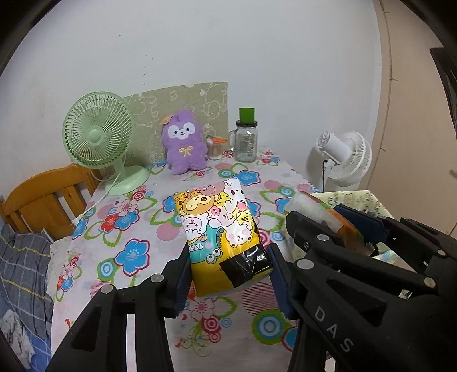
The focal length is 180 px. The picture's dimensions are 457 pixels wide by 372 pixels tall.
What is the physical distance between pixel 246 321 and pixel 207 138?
1.928 ft

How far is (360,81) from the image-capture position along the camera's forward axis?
637mm

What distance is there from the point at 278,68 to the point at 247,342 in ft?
2.734

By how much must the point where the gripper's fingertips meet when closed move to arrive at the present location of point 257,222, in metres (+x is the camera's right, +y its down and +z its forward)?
(0.058, 0.014, 0.238)

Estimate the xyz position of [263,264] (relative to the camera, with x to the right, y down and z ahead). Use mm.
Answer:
(20, 38, 98)

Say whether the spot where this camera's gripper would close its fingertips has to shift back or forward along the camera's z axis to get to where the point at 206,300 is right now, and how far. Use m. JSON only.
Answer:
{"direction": "forward", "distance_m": 0.105}

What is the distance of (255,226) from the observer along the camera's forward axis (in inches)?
4.45

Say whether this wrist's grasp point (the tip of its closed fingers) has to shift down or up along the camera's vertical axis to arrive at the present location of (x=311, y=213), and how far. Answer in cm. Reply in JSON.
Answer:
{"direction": "up", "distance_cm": 2.6}

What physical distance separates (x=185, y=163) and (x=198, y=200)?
1.486ft

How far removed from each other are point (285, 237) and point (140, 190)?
0.428 meters

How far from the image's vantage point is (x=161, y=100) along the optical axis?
51.4 cm

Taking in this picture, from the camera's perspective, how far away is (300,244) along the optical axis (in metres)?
0.100

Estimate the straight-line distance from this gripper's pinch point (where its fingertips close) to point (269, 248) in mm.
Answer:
35

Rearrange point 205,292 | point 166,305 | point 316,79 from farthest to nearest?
point 316,79 → point 205,292 → point 166,305

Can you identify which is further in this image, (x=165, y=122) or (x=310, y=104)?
(x=310, y=104)

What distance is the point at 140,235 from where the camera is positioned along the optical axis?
34.5cm

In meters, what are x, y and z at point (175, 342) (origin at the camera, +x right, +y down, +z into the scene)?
(-0.077, 0.201, 0.179)

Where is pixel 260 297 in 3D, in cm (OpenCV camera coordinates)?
(4.6, 15.0, 23.9)

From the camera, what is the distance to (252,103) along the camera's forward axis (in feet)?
2.029

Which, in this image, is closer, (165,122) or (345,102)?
(165,122)

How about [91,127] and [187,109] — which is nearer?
[91,127]

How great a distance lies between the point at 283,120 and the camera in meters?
0.695

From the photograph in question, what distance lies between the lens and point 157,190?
479 mm

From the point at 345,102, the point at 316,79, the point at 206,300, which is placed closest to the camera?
the point at 206,300

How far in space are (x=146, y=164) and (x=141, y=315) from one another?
2.238 feet

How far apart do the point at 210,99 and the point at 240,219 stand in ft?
1.962

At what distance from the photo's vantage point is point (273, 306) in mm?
225
